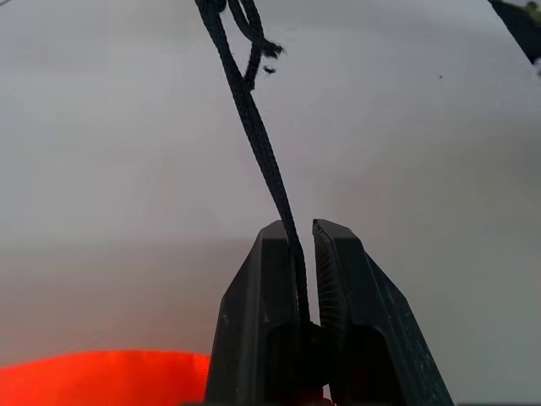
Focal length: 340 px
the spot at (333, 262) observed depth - 7.1 cm
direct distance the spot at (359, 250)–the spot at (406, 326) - 1.8 cm
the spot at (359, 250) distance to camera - 7.3 cm
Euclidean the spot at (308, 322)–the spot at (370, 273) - 1.7 cm
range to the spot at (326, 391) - 7.0 cm
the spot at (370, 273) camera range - 6.8 cm
